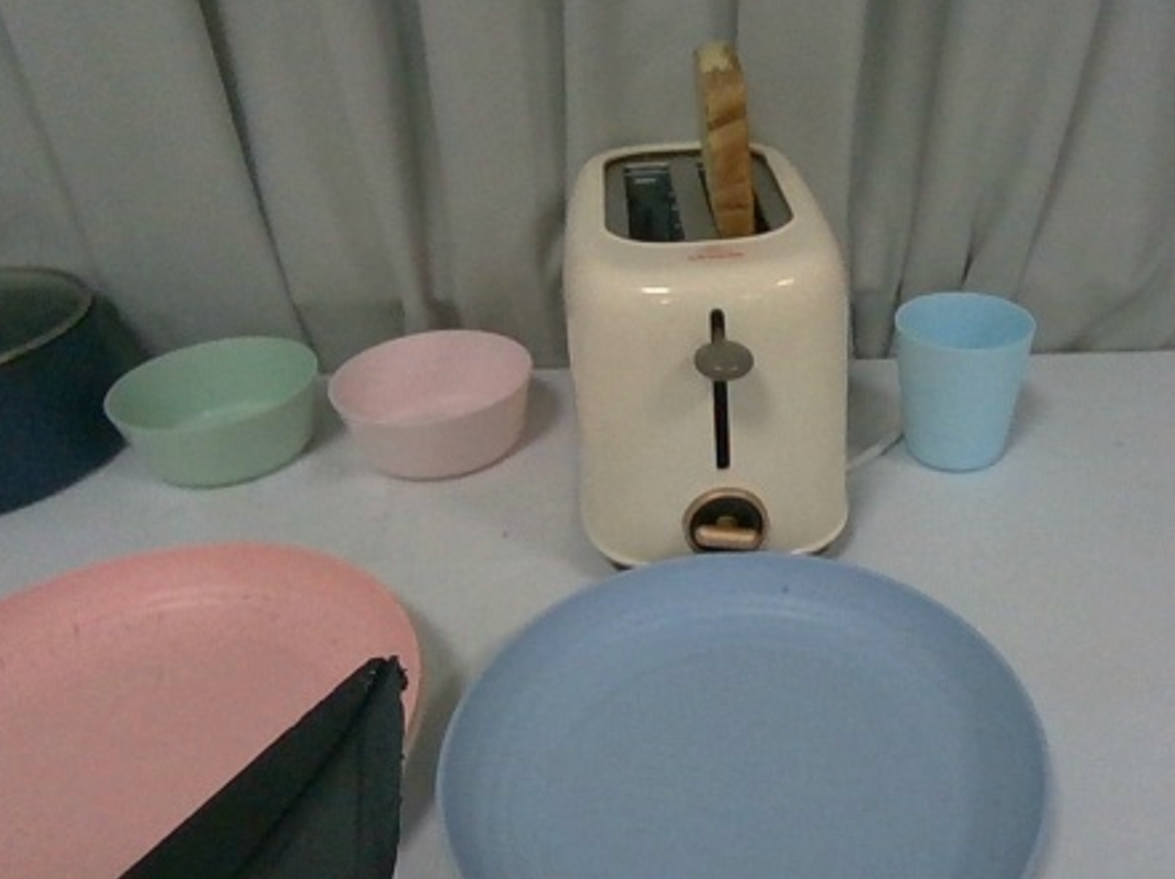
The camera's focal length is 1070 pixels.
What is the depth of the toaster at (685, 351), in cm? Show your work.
Real span ~ 12.5 cm
Edge pixels: (572, 359), (848, 341)
Apparent span = sqrt((848 - 572)**2 + (359 - 341)**2) = 277 px
Distance = focal length * real span / apparent span = 1070 * 12.5 / 277 = 48.3 cm
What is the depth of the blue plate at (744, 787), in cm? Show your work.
Real span ~ 22.1 cm
Edge pixels: (438, 793), (1045, 793)
Apparent span = 1045 - 438 = 607 px
Distance = focal length * real span / apparent span = 1070 * 22.1 / 607 = 39.0 cm
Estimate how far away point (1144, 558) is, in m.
0.536
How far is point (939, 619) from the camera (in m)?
0.461
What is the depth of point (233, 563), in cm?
51.3
